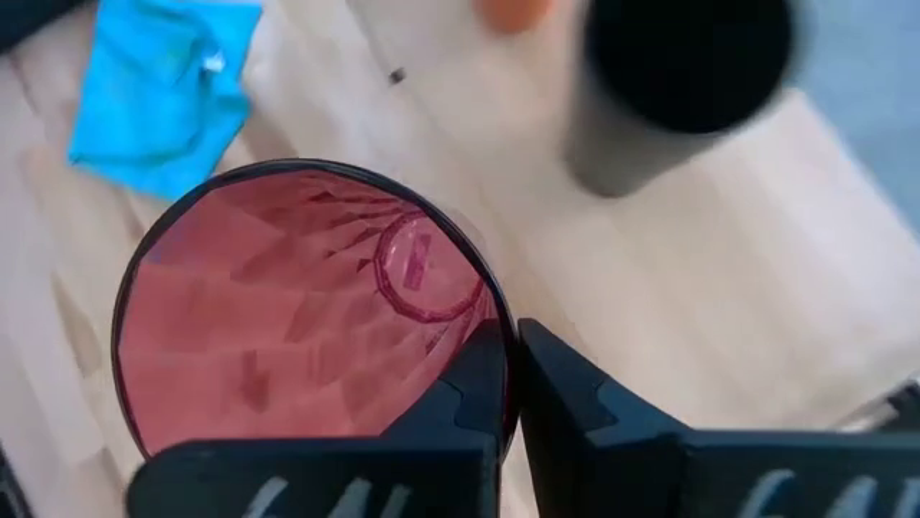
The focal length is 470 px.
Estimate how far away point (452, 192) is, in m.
0.450
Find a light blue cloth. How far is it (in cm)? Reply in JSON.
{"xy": [164, 105], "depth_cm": 47.2}
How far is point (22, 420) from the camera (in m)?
0.463
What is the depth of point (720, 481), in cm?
3.5
